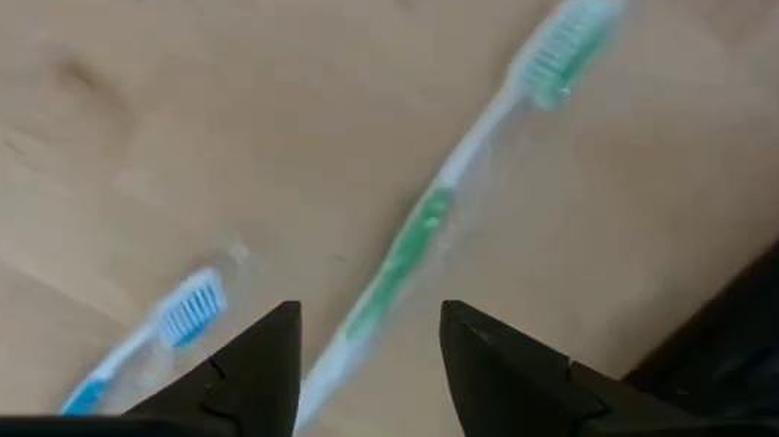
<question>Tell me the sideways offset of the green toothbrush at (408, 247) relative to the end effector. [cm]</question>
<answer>right 2.0 centimetres</answer>
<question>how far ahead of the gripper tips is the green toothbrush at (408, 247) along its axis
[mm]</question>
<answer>64 millimetres</answer>
